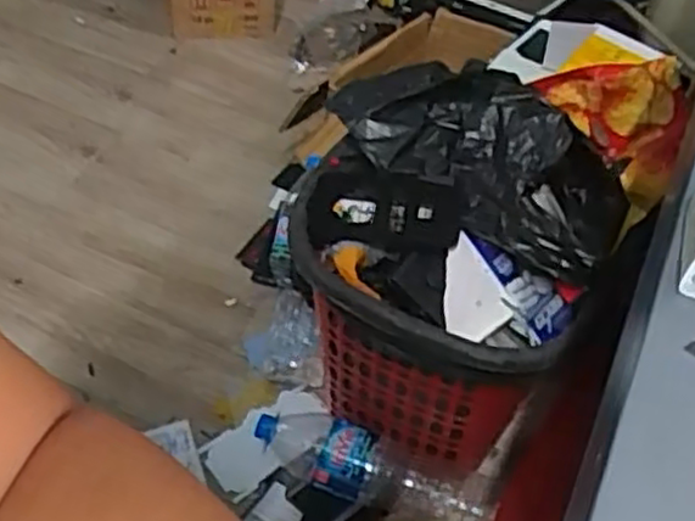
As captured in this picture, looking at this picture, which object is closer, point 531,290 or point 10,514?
point 10,514

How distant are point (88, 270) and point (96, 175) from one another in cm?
21.0

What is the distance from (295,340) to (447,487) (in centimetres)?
27.2

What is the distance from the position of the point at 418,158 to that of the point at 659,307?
535mm

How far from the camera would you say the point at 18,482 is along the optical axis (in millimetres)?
341

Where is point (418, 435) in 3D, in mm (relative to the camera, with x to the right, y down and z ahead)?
(83, 205, 992)

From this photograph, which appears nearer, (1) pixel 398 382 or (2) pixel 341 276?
(2) pixel 341 276

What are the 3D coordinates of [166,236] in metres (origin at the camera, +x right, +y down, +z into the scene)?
(-0.281, -0.037, 1.309)

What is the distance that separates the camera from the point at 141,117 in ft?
4.842

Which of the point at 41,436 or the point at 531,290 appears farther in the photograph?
the point at 531,290

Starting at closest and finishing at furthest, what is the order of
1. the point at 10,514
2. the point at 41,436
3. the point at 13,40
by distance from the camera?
the point at 10,514
the point at 41,436
the point at 13,40

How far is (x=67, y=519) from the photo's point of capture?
31.8 cm

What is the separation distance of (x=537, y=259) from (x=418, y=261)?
0.390ft

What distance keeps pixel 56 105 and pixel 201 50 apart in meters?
0.305

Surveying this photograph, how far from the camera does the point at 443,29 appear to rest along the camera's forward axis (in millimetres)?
1357

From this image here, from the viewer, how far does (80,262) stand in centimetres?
127.0

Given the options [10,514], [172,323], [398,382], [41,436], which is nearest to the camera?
[10,514]

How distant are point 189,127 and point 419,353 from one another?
82.8 cm

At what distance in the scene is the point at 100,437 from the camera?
1.207ft

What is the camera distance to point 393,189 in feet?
2.823

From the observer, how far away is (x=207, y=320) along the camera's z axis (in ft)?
3.966

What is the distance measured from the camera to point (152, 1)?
1.664m

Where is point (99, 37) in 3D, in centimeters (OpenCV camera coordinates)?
(-48.0, -43.2, 163.3)
